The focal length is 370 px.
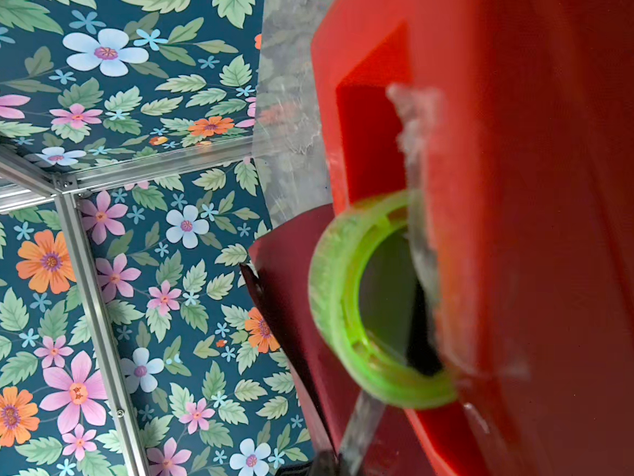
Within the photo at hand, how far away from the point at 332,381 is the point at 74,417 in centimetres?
78.7

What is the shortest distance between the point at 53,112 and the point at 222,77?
0.774 ft

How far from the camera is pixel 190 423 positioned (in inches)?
30.22

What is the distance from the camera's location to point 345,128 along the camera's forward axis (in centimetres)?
8.5

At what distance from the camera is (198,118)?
0.67m

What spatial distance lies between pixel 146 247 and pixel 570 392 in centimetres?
83.9

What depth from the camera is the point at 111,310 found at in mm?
762

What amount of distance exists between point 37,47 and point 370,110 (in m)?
0.49

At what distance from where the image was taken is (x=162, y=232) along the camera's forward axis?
79.8cm

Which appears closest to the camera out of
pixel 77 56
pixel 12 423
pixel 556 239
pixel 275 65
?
pixel 556 239

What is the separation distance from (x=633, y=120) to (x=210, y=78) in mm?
588

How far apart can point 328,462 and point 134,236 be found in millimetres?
804

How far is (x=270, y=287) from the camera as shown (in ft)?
0.66

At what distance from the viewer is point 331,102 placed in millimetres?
87

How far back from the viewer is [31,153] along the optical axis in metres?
0.62

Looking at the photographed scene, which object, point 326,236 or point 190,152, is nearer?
point 326,236

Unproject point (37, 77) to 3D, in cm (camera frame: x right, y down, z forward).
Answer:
(-33.4, -17.8, 46.2)

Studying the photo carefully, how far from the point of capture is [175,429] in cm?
76.1

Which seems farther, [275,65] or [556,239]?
[275,65]

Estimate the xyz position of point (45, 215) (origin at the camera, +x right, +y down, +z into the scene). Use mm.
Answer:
(-538, -39, 754)

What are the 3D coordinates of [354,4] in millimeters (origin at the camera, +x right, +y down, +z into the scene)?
(7, -41, 70)

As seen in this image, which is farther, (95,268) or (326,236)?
(95,268)

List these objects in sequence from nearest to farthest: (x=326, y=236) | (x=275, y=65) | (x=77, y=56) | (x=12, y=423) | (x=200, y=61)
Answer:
(x=326, y=236) < (x=275, y=65) < (x=77, y=56) < (x=200, y=61) < (x=12, y=423)
